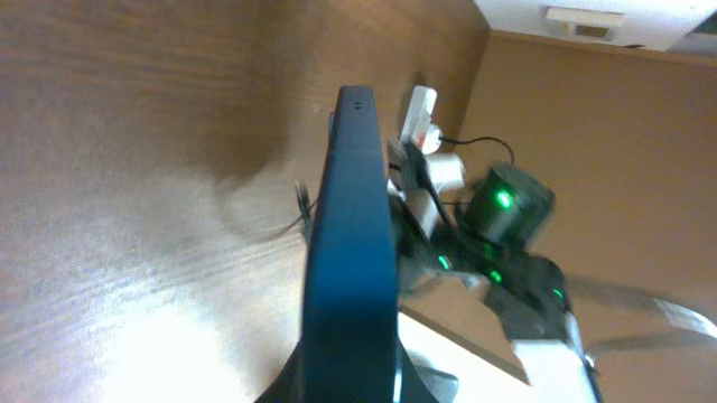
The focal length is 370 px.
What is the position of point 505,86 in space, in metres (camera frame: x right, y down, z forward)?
(0.367, -0.290, 0.909)

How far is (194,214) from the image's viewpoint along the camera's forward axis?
0.302 metres

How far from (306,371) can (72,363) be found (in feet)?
0.921

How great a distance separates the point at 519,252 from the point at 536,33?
717 millimetres

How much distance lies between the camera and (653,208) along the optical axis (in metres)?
0.774

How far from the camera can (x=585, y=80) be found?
827 millimetres

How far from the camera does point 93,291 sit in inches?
9.75

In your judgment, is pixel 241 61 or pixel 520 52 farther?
pixel 520 52

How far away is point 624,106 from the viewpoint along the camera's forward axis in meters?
0.792

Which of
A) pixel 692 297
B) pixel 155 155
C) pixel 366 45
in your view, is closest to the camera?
pixel 155 155

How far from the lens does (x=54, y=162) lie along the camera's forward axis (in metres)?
0.203

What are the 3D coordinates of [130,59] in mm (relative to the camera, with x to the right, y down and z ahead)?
(-139, -87, 219)

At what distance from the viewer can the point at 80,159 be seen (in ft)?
0.700

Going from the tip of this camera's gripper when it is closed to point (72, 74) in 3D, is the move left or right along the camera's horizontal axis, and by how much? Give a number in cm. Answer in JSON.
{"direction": "left", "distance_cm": 15.6}

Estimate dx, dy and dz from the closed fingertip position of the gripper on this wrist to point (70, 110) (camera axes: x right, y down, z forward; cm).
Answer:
(-16.1, -8.5, 10.6)

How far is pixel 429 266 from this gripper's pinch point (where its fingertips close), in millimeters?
260

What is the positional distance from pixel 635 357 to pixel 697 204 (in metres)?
0.366

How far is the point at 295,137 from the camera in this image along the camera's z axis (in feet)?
1.252

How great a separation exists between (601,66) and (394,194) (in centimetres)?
74.3

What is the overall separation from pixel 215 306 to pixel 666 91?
3.103ft

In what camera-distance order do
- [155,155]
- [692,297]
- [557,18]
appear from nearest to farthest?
[155,155] → [557,18] → [692,297]

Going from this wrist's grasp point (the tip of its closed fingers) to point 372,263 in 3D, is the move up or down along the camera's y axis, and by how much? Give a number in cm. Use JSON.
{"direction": "up", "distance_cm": 2.1}

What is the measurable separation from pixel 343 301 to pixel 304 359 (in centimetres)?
1.3

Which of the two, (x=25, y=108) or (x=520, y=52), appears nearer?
(x=25, y=108)

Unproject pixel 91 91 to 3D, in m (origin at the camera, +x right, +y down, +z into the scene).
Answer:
(-0.154, -0.064, 0.207)

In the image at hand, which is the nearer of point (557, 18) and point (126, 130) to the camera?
point (126, 130)

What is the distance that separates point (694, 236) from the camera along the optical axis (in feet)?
2.444
